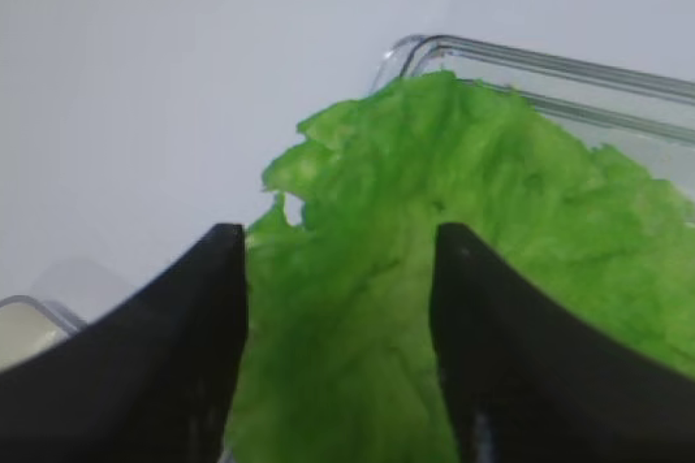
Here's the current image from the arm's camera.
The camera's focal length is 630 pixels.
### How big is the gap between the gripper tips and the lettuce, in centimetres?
About 4.0 cm.

